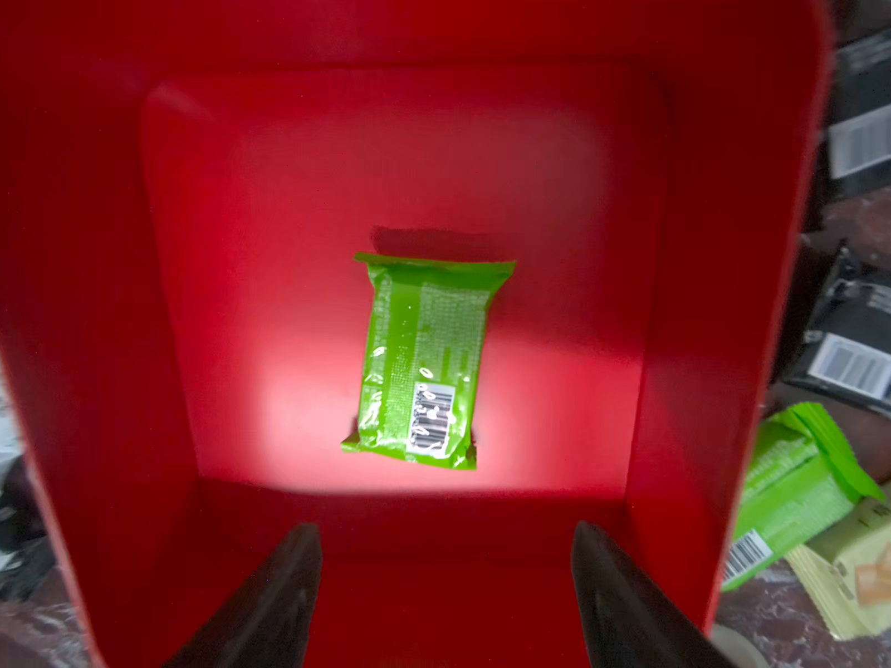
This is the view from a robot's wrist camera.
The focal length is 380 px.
Operator: To bring the red storage box seen at (176, 154) to the cream packet seen at (867, 597), is the motion to the right or to the left in the image?
Robot: Right.
Operator: So if the cream packet seen at (867, 597) were to go to where the green packet seen at (432, 298) is, what's that move in the camera's left/right, up/down and forward/back?
Robot: 7.0 in left, 4.5 in up, 1.0 in back.
Operator: what move in the camera's directions, left/right, up/down and forward/back, gets the red storage box seen at (176, 154) to where the black packet seen at (889, 328) is?
Robot: 9.7 in right, 2.2 in down, 0.2 in back.
